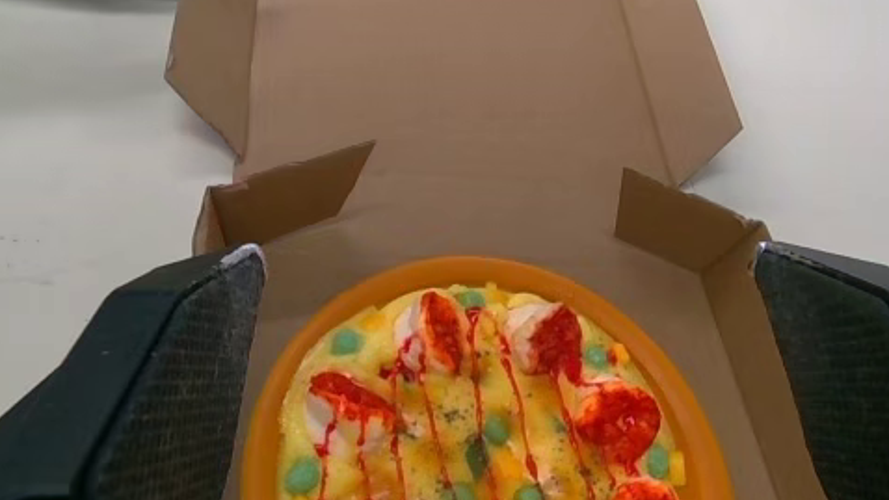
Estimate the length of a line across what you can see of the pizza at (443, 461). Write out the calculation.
True size ≈ 13.8 cm
Opposite edges: (278, 461), (685, 461)
Size in pixels = 685 − 278 = 407 px
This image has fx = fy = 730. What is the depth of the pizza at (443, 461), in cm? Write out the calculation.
Depth = focal length × true size ÷ size in pixels = 730 × 13.8 ÷ 407 = 24.8 cm
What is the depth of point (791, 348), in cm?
9.5
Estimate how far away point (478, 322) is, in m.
0.271
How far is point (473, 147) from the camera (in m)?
0.345
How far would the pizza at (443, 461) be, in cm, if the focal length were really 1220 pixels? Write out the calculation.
Depth = focal length × true size ÷ size in pixels = 1220 × 13.8 ÷ 407 = 41.4 cm
